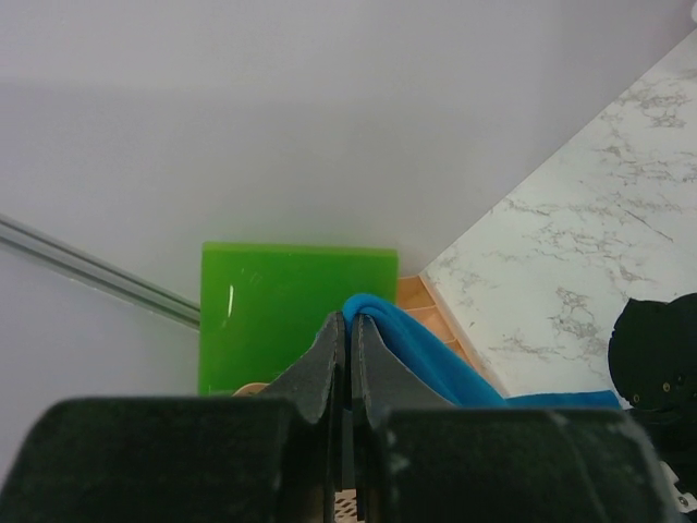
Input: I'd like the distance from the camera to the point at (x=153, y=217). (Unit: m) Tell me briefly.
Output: From the lens, the point at (x=153, y=217) is about 0.617 meters away.
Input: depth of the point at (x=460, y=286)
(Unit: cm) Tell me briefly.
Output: Measured from the camera, the point at (x=460, y=286) is 78.5 centimeters away.
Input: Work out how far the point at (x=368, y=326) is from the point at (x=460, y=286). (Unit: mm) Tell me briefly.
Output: From the point at (x=368, y=326) to the point at (x=460, y=286) it is 692 millimeters.
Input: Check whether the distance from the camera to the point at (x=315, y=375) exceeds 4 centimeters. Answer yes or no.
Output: yes
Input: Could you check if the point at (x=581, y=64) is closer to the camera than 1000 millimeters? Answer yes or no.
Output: yes
